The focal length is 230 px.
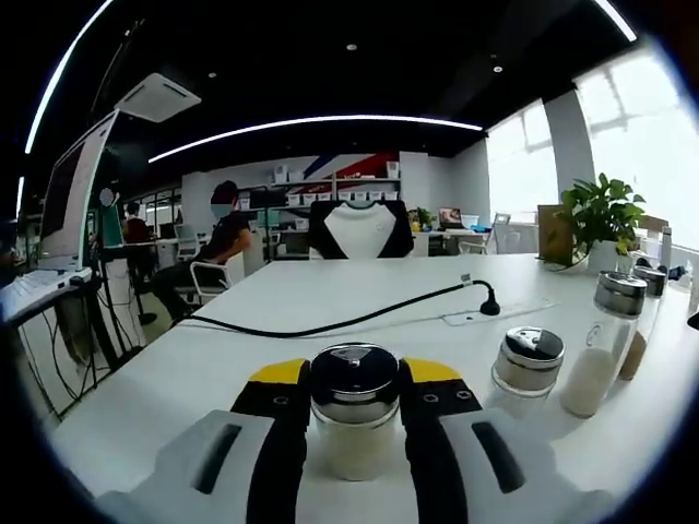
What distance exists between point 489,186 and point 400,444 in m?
4.453

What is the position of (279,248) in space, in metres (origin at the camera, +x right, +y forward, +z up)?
(-1.661, 4.725, 0.261)

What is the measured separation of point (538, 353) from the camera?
8.9cm

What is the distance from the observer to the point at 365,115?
3.067m

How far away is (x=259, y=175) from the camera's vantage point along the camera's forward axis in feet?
15.629

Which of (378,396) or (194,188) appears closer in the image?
(378,396)

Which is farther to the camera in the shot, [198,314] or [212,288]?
[212,288]

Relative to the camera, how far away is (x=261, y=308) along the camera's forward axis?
0.407 m

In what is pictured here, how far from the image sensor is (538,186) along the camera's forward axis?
7.528ft

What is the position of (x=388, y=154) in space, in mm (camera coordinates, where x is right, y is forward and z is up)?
(737, 4935, 2477)

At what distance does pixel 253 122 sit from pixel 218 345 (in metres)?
4.383

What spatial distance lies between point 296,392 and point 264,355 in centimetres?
21.1

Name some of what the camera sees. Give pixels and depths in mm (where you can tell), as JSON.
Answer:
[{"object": "black cable", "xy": [329, 328]}, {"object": "seasoning bottle", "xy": [355, 442], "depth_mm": 91}, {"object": "tall bottle", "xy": [606, 347]}, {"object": "short bottle", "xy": [528, 362], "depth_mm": 88}, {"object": "white table", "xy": [328, 295], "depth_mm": 491}]

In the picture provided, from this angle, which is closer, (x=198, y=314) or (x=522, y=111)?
(x=198, y=314)

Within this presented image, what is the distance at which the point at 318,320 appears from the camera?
359 mm

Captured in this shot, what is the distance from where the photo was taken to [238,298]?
1.488ft

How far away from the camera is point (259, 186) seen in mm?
4695

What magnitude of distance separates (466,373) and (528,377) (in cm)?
13.3
